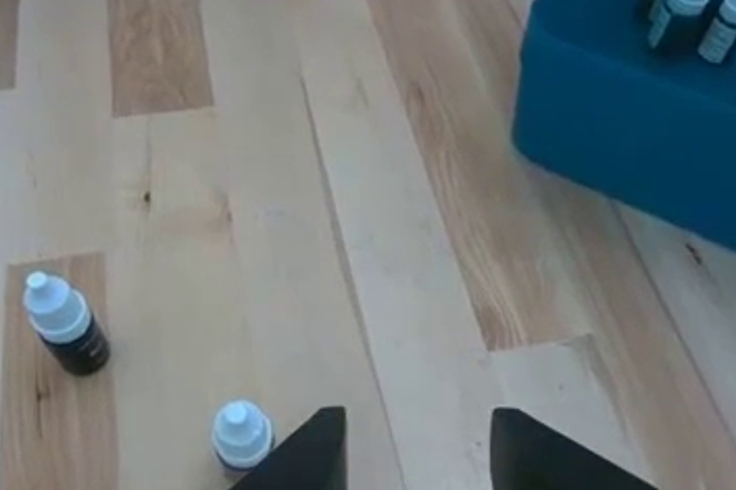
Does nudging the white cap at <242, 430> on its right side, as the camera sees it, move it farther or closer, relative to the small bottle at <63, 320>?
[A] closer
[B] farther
A
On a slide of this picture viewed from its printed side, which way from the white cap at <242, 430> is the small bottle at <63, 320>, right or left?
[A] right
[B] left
B
